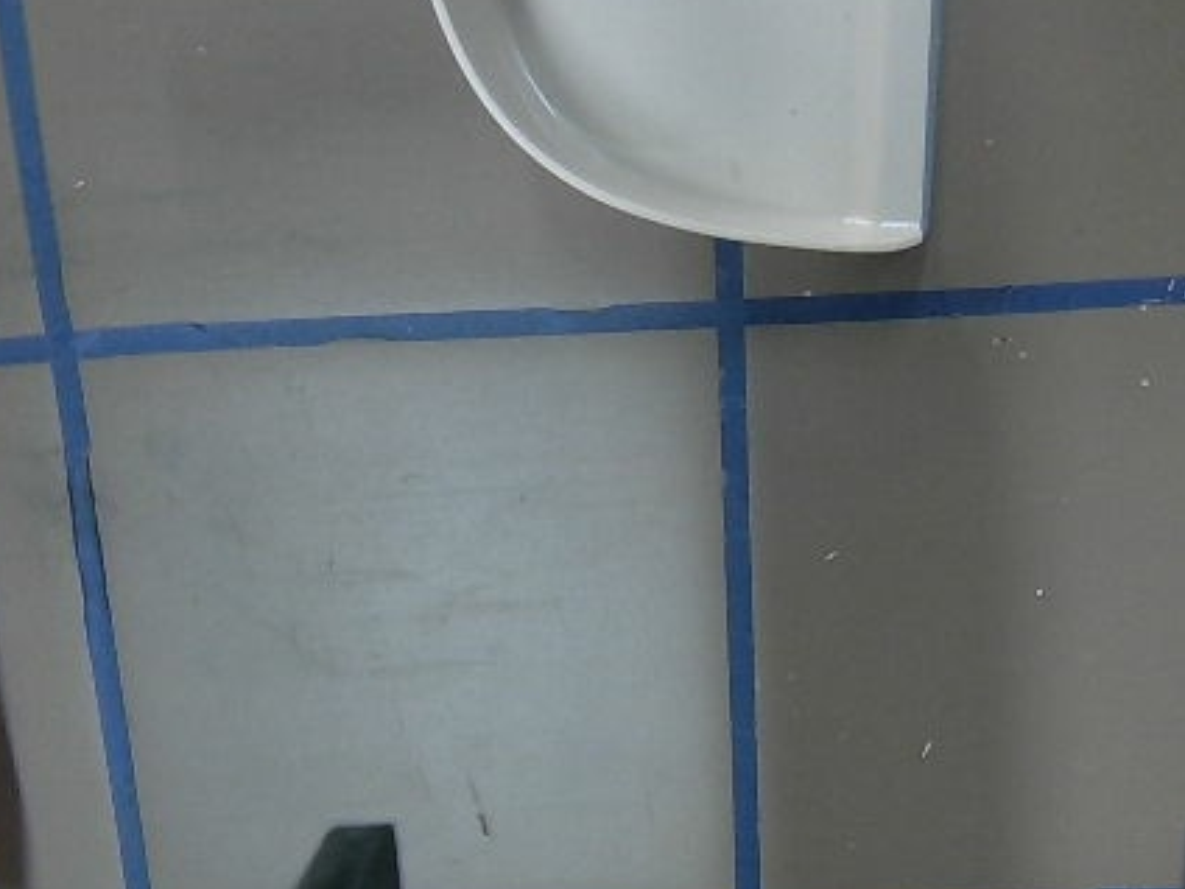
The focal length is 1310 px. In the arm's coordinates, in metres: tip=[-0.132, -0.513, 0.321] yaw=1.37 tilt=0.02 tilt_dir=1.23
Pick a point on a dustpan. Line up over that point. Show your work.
Dustpan: pixel (691, 29)
Where the gripper would land: (734, 439)
Offset right in the picture ≈ -0.012 m
Offset up in the picture ≈ 0.140 m
Picture right, in the arm's axes = (cos(yaw), sin(yaw)) = (cos(1.37), sin(1.37)) = (0.199, 0.980)
Picture up, in the arm's axes = (-sin(yaw), cos(yaw)) = (-0.980, 0.199)
Move = offset right × picture right + offset up × picture up = -0.012 × (0.199, 0.980) + 0.140 × (-0.980, 0.199) = (-0.140, 0.016) m
New position = tip + move = (-0.132, -0.513) + (-0.140, 0.016) = (-0.272, -0.497) m
Length of the move = √((-0.140)² + 0.016²) = 0.141 m
Already lined up (within 0.02 m)? 0.141 ≥ 0.02, so no
